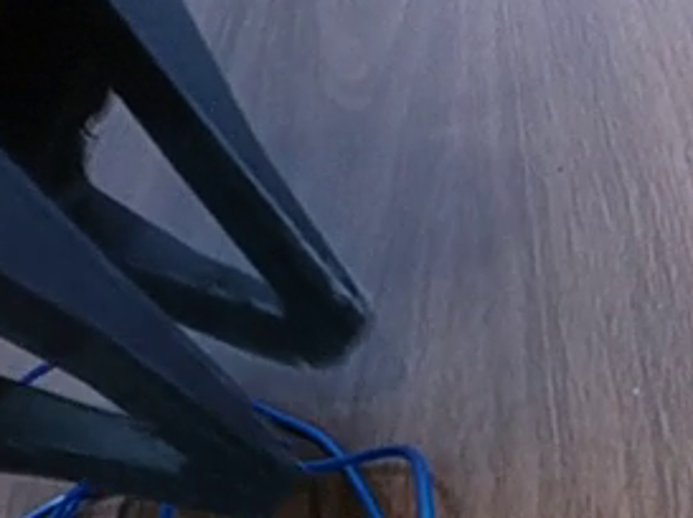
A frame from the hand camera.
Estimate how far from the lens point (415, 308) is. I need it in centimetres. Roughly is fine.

17 centimetres or so.

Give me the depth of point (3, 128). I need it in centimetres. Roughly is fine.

Estimated at 13 centimetres.

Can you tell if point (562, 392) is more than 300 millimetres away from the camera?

no

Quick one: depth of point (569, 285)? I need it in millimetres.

Approximately 164 millimetres.

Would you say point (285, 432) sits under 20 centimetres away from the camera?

yes

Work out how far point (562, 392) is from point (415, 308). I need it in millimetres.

Close to 37 millimetres.

